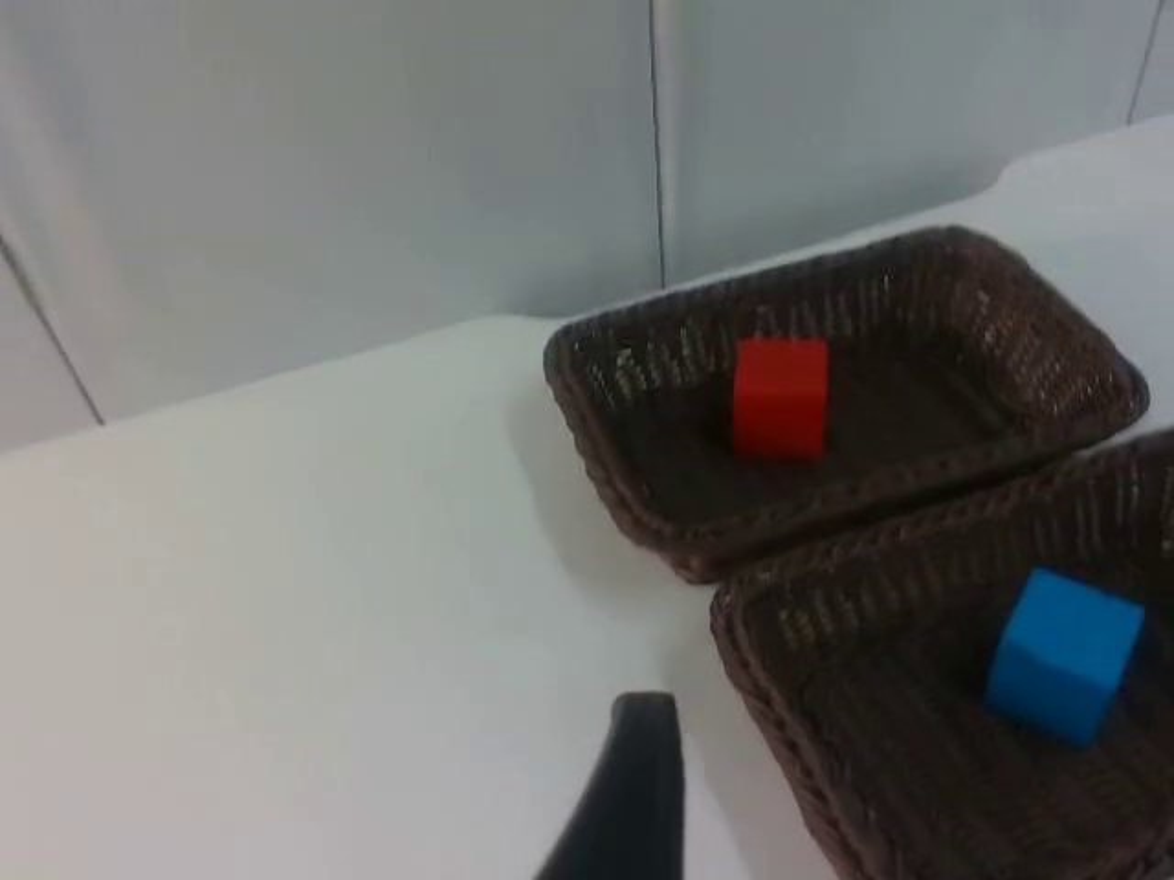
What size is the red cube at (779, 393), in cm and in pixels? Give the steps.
Real size: about 6.5 cm
Opposite edges: (776, 455), (783, 340)
Size in the image = sqrt((783 - 776)^2 + (455 - 340)^2) = 115 px
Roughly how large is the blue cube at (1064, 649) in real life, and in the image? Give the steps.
Real size: about 6.7 cm
Opposite edges: (1034, 725), (1089, 587)
Size in the image = sqrt((1089 - 1034)^2 + (725 - 587)^2) = 149 px
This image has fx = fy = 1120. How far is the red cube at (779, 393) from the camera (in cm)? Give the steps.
Depth = focal length * real size / size in the image = 1120 * 6.5 / 115 = 63.3 cm
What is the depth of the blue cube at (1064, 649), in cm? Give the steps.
Depth = focal length * real size / size in the image = 1120 * 6.7 / 149 = 50.4 cm
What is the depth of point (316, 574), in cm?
63.2
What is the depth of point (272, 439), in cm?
71.4
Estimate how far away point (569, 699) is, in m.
0.56
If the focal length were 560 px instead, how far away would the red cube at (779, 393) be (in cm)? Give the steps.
Depth = focal length * real size / size in the image = 560 * 6.5 / 115 = 31.7 cm
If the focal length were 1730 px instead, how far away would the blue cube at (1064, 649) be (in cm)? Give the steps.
Depth = focal length * real size / size in the image = 1730 * 6.7 / 149 = 77.8 cm
